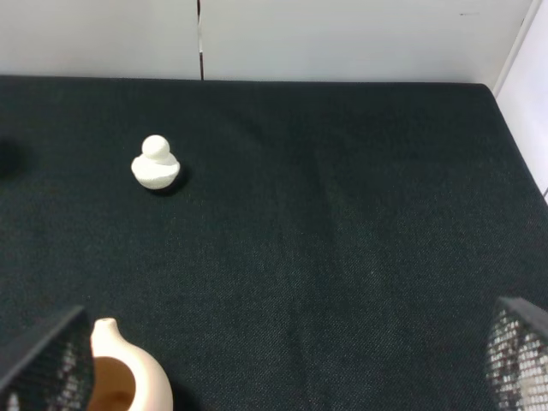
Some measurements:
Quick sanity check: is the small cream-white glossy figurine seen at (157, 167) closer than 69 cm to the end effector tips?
Yes.
